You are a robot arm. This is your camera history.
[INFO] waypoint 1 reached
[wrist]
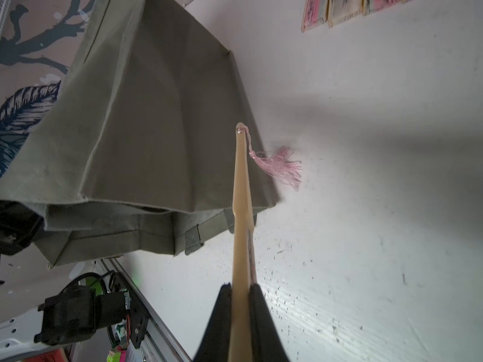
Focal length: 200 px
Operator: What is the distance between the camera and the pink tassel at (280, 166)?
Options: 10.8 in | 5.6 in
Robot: 10.8 in
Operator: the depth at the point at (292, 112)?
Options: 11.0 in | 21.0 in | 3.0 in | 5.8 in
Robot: 11.0 in
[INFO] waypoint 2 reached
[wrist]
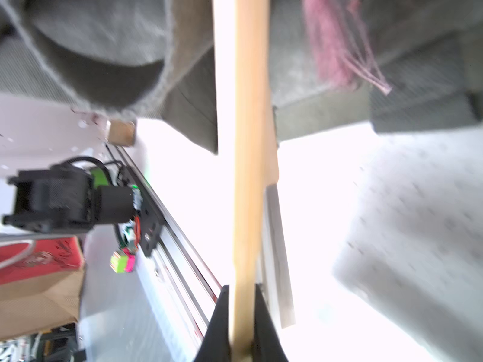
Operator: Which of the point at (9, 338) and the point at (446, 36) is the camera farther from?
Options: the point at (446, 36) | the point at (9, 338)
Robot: the point at (9, 338)
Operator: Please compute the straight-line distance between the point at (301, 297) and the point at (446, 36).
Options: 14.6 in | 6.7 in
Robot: 6.7 in
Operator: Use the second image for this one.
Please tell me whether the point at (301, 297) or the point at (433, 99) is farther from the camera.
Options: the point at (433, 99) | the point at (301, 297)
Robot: the point at (301, 297)
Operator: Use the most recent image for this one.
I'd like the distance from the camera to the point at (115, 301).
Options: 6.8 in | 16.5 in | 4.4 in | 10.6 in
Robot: 16.5 in
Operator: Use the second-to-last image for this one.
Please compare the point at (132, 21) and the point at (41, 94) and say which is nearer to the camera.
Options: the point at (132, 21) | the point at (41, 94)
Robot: the point at (132, 21)
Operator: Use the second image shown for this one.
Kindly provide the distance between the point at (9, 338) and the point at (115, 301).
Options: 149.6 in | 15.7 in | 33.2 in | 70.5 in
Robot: 15.7 in
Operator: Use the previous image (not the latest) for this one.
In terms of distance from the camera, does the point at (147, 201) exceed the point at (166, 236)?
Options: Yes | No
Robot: No
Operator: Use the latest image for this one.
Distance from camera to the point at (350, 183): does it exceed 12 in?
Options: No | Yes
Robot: No
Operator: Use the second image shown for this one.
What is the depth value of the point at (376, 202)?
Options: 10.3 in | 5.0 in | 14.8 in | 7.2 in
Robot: 5.0 in
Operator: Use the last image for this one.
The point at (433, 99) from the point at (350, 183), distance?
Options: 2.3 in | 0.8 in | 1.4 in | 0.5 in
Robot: 2.3 in
